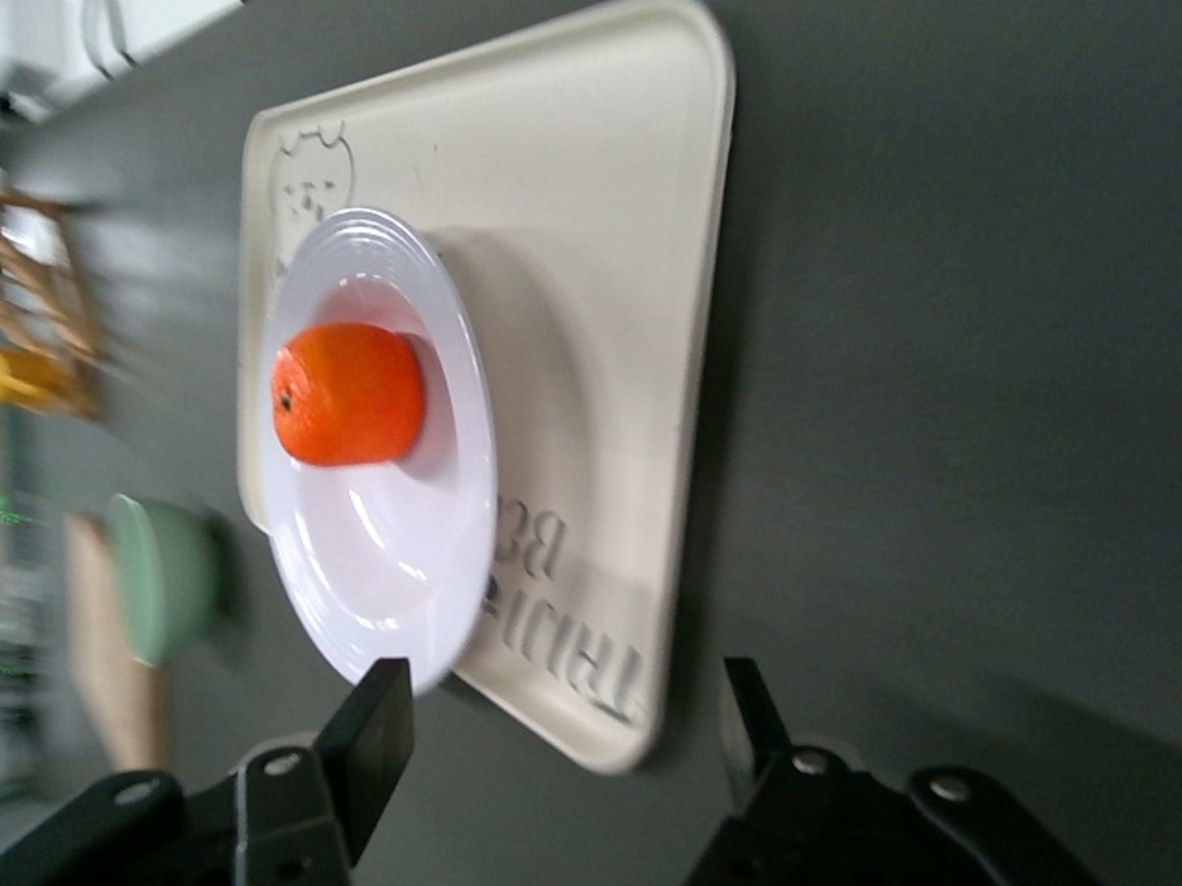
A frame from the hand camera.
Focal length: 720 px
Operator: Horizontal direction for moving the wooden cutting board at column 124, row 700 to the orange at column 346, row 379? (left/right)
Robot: right
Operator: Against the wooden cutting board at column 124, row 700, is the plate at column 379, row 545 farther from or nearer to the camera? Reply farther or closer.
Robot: closer
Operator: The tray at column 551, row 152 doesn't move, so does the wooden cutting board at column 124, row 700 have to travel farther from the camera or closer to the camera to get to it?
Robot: closer
